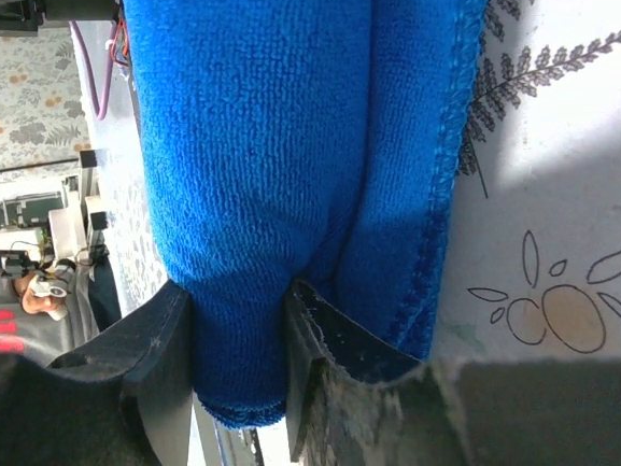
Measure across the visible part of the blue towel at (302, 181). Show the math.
True span ≈ 7.0 cm
Endpoints: (149, 200), (454, 164)
Apparent span = √((454 − 149)² + (200 − 164)²) = 307 px
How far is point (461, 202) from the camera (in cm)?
10.6
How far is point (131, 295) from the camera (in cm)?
62.7
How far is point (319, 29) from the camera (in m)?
0.092
